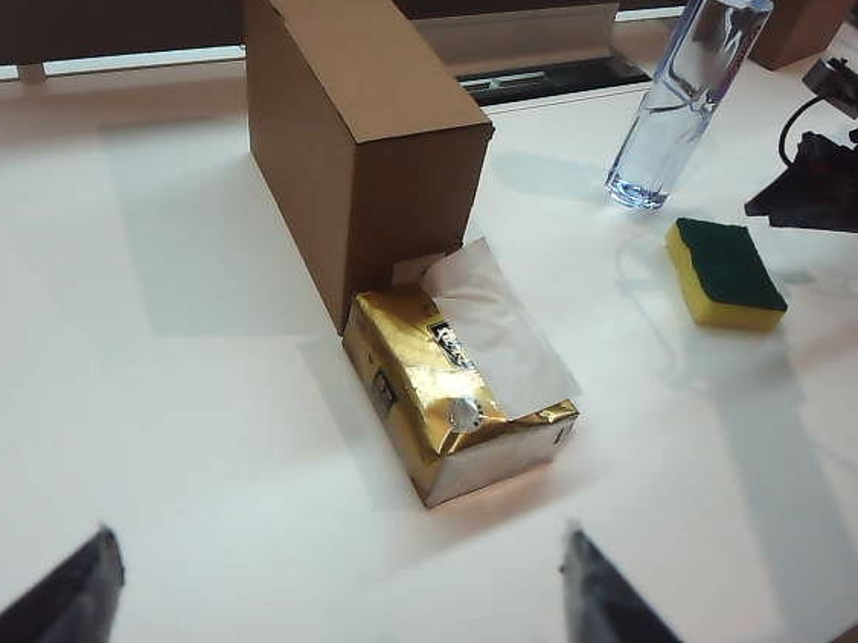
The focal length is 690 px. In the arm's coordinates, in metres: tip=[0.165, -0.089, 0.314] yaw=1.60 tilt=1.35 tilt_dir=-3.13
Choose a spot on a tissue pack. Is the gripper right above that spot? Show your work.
Tissue pack: at (456, 392)
Spot straight below the gripper: below the picture
Gap right in the picture ≈ 0.059 m
Gap up in the picture ≈ 0.218 m
Picture right, in the arm's axes = (cos(yaw), sin(yaw)) = (cos(1.60), sin(1.60)) = (-0.029, 1.000)
Picture up, in the arm's axes = (-sin(yaw), cos(yaw)) = (-1.000, -0.029)
Move = gap right · picture right + gap up · picture up = 0.059 · (-0.029, 1.000) + 0.218 · (-1.000, -0.029) = (-0.220, 0.053) m
Goal = tip + move = (0.165, -0.089) + (-0.220, 0.053) = (-0.055, -0.036) m
Length of the move = √((-0.220)² + 0.053²) = 0.226 m
Lined up (within 0.02 m)? 0.226 ≥ 0.02, so no
